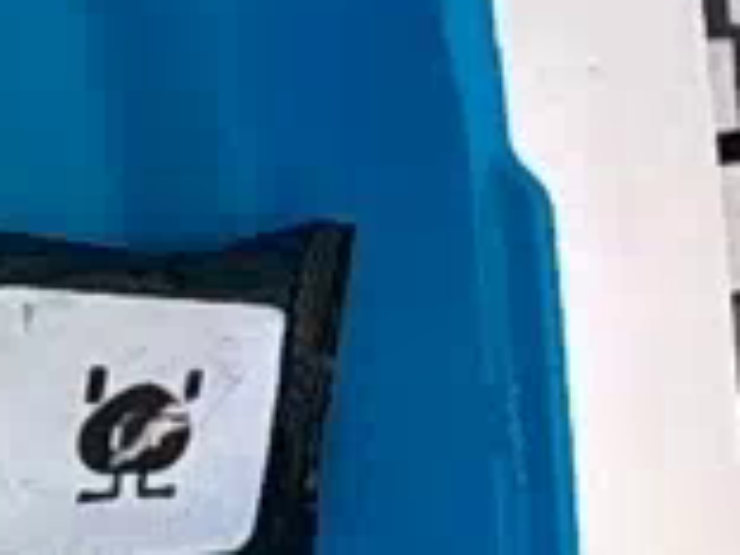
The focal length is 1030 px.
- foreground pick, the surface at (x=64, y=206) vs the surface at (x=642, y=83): The surface at (x=64, y=206)
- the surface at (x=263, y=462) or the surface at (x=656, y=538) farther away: The surface at (x=656, y=538)
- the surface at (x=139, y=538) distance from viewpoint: 201mm
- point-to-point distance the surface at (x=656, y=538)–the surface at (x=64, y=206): 235mm
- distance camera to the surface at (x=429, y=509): 224mm
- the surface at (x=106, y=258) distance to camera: 198mm
